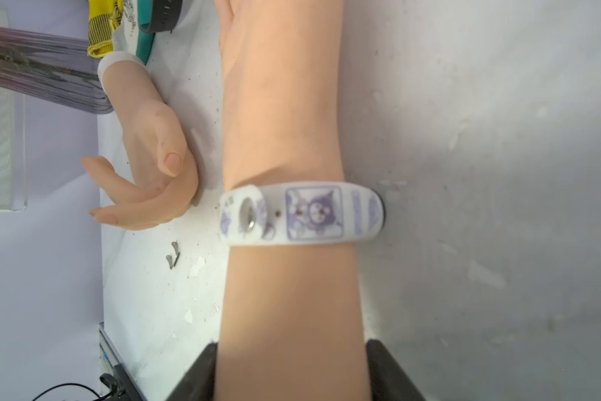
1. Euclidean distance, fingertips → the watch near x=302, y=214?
5.0 centimeters
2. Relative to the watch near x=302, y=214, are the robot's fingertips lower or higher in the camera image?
lower
